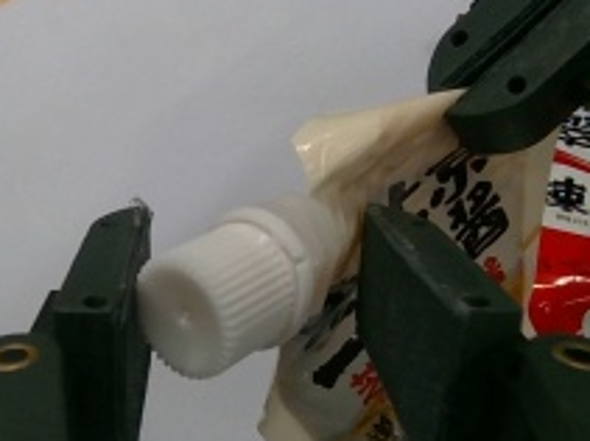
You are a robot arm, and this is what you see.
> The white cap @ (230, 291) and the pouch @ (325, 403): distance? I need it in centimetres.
5.3 cm.
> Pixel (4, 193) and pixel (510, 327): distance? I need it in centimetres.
28.1 cm.
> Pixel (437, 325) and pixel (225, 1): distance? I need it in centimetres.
39.6 cm.
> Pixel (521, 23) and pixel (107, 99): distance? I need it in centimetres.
27.9 cm.
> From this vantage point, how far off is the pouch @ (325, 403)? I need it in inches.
5.3 in.
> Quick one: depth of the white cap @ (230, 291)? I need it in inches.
3.6 in.
